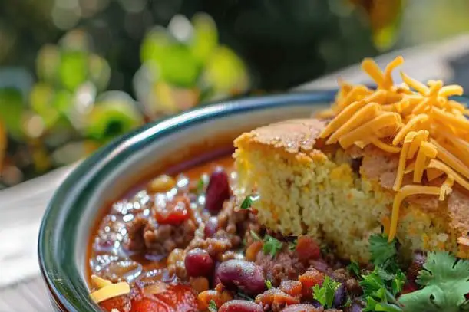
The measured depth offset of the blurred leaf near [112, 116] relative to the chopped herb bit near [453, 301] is 29.5 centimetres.
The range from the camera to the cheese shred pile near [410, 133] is 38.4 centimetres.
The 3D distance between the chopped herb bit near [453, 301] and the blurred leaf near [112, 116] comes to 33.3 centimetres.
